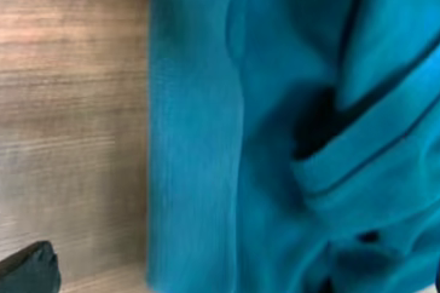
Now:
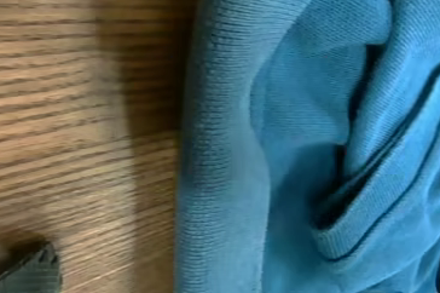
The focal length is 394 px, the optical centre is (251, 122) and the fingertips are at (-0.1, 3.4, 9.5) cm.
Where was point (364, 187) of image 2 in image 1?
[348, 126]
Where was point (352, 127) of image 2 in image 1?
[341, 66]
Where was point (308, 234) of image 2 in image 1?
[288, 166]
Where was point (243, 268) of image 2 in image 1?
[216, 185]
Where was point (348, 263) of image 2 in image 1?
[329, 201]
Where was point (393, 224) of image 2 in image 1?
[382, 172]
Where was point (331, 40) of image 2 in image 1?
out of view
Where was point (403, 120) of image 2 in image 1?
[404, 69]
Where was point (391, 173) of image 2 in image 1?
[381, 118]
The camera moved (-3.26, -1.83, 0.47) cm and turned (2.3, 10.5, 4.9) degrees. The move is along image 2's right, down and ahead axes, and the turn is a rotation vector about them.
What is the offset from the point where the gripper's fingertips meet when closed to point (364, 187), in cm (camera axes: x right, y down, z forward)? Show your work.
In image 1: (348, 126)
Lens distortion: small
With the camera's turn undone = (348, 126) rotated by (-2.3, -10.5, -4.9) degrees = (275, 136)
Shift in x = 275 - 364 = -89 px
Pixels from centre = 275 - 251 = 24 px
Depth = (focal length × move right - pixels from centre × move ahead) / shift = (394 × (-3.26) - 24 × 0.47) / (-89) = (-1284.44 - 11.28) / (-89) = -1295.72 / (-89) = 14.6 cm
Right of the camera = (x - centre x) × depth / focal length = (364 - 251) × 14.6 / 394 = 4.2 cm
Down from the camera = (y - centre y) × depth / focal length = (187 - 122) × 14.6 / 394 = 2.4 cm
From the fingertips = (right, down, depth) - fingertips = (4.2, 2.4, 14.6) - (-0.1, 3.4, 9.5) = (4.3, -1.0, 5.1) cm
Would the fingertips close on that exact spot? no
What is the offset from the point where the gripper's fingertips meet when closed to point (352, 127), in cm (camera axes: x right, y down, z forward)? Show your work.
In image 1: (341, 66)
Lens distortion: small
With the camera's turn undone = (341, 66) rotated by (-2.3, -10.5, -4.9) degrees = (263, 79)
Shift in x = 263 - 352 = -89 px
Pixels from centre = 263 - 251 = 12 px
Depth = (focal length × move right - pixels from centre × move ahead) / shift = (394 × (-3.26) - 12 × 0.47) / (-89) = (-1284.44 - 5.64) / (-89) = -1290.08 / (-89) = 14.5 cm
Right of the camera = (x - centre x) × depth / focal length = (352 - 251) × 14.5 / 394 = 3.7 cm
Down from the camera = (y - centre y) × depth / focal length = (127 - 122) × 14.5 / 394 = 0.2 cm
From the fingertips = (right, down, depth) - fingertips = (3.7, 0.2, 14.5) - (-0.1, 3.4, 9.5) = (3.8, -3.2, 5.0) cm
Would the fingertips close on that exact spot? no
